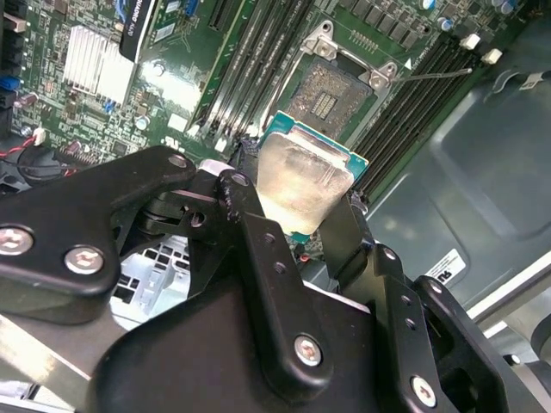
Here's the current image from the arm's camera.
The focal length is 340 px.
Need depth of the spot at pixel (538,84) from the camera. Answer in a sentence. In this image, the depth of the spot at pixel (538,84) is roughly 20.8 cm.
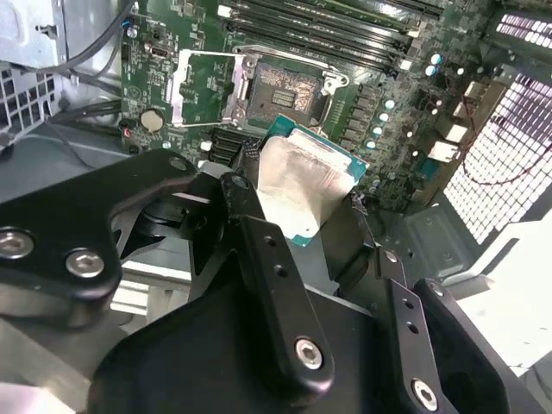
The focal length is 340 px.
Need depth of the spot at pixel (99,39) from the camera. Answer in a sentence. In this image, the depth of the spot at pixel (99,39) is roughly 24.0 cm.
